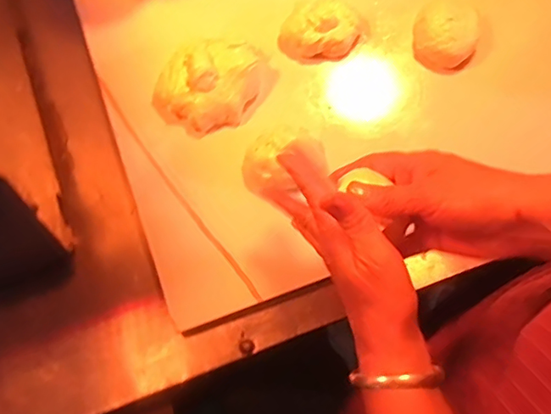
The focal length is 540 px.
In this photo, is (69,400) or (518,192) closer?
(518,192)

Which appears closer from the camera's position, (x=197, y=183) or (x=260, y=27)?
(x=197, y=183)

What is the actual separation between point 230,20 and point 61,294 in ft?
1.081

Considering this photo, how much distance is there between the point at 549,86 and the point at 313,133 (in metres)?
0.247

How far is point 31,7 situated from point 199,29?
195mm

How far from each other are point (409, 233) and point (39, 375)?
1.177ft

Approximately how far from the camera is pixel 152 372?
49.9 cm

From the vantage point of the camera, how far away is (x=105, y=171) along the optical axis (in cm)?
54.5

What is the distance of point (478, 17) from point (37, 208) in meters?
0.434

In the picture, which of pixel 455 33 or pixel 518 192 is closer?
pixel 518 192

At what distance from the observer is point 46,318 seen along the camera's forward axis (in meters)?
0.518

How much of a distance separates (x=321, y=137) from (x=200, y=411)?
0.891m

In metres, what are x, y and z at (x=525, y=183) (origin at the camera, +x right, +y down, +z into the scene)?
(0.152, -0.014, 0.327)

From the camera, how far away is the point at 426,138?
53.4 centimetres

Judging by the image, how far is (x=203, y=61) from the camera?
49.1cm

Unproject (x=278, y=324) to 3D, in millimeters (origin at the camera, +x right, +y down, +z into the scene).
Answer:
(3, 106, 495)

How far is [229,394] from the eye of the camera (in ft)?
4.046

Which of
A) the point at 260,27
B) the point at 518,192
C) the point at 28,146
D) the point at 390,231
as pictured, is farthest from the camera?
the point at 260,27

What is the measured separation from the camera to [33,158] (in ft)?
1.584

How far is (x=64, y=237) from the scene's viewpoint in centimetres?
48.4

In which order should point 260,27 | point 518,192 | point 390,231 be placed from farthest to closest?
point 260,27, point 390,231, point 518,192

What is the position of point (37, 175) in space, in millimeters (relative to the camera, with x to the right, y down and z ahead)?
(-209, -28, 479)

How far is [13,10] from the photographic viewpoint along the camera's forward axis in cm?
57.5
